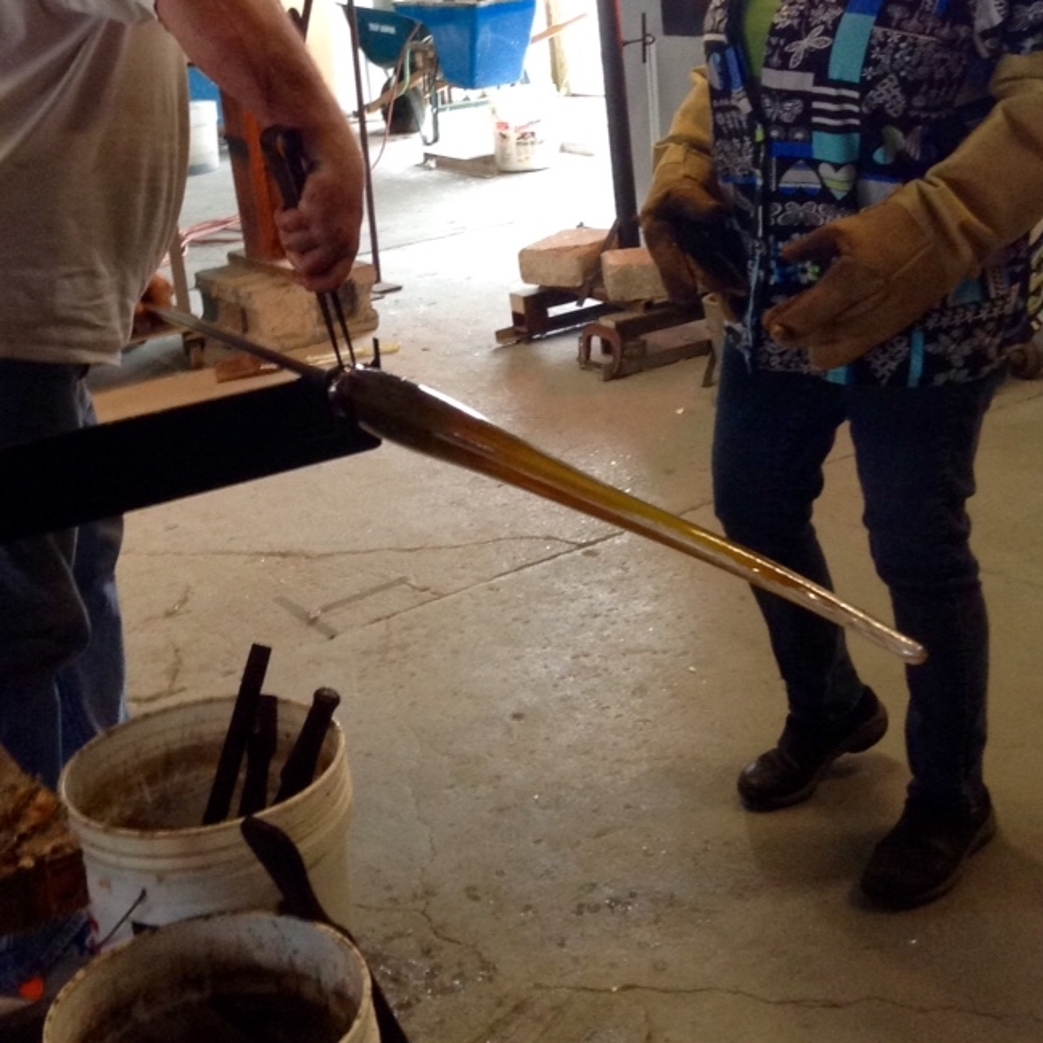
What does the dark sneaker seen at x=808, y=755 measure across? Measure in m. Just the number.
0.09

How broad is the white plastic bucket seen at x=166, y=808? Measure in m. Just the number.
0.29

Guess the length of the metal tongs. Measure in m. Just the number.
0.24

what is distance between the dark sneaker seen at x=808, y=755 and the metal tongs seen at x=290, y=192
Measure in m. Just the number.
1.17

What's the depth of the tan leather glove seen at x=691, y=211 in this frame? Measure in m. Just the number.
2.59

